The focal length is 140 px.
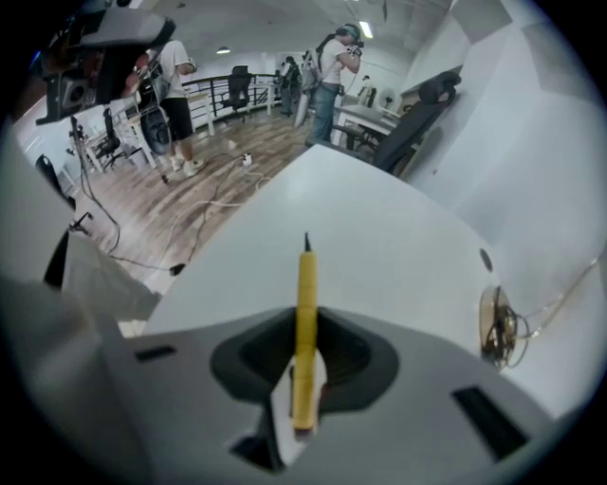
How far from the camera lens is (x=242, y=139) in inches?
76.98

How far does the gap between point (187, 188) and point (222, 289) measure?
1765 mm

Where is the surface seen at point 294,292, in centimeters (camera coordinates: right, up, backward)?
(-1.3, -5.2, -13.1)

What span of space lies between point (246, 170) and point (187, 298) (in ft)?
5.803

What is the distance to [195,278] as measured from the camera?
120 mm

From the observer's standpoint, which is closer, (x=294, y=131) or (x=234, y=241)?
(x=234, y=241)

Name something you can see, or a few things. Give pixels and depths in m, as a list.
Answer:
- yellow utility knife (304, 322): 0.095 m

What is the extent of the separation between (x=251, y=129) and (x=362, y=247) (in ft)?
10.460

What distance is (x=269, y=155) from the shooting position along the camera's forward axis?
1758mm

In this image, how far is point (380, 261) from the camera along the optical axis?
0.162m

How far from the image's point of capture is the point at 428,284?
154 mm

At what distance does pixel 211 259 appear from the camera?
13.4 cm

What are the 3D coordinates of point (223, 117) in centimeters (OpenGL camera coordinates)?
(-199.5, 285.4, -245.1)

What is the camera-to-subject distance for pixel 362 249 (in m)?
0.168

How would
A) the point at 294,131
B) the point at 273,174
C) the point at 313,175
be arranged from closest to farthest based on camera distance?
1. the point at 313,175
2. the point at 273,174
3. the point at 294,131

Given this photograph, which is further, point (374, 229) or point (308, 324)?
point (374, 229)

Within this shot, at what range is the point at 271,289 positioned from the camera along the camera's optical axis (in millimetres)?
129

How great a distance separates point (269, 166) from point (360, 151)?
5.868 ft
